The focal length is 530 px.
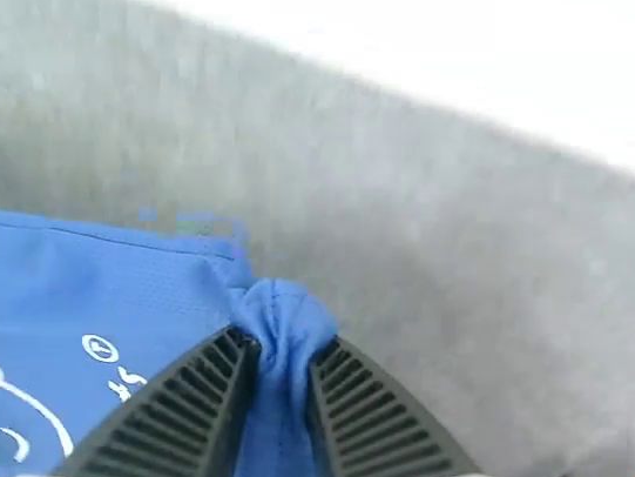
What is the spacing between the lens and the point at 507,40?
325 mm

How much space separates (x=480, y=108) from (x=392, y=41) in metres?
0.077

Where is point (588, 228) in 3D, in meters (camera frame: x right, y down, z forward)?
(0.184, -0.007, 0.359)

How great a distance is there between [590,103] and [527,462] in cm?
22.7

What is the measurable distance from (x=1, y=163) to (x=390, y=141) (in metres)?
0.236

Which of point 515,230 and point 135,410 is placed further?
point 515,230

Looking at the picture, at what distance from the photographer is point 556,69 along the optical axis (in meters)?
0.332

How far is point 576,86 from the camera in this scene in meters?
0.339

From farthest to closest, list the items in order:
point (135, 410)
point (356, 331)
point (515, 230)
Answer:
point (515, 230), point (356, 331), point (135, 410)

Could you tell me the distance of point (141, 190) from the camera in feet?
1.029

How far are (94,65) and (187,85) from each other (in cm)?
5.7

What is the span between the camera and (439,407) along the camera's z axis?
302 mm

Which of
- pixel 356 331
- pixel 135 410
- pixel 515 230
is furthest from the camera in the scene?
pixel 515 230

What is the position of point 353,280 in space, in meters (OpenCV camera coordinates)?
(0.022, 0.025, 0.319)

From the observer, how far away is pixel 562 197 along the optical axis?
1.193 feet

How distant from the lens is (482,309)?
1.073ft

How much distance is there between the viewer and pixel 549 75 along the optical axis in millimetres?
336

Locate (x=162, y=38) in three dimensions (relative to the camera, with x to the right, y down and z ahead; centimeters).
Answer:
(-10.1, -13.1, 34.8)

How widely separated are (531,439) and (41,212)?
1.010 ft

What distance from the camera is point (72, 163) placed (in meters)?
0.311

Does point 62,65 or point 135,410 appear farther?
point 62,65

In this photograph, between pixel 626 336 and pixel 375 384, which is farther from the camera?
pixel 626 336

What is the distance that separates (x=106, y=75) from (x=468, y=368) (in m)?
0.285
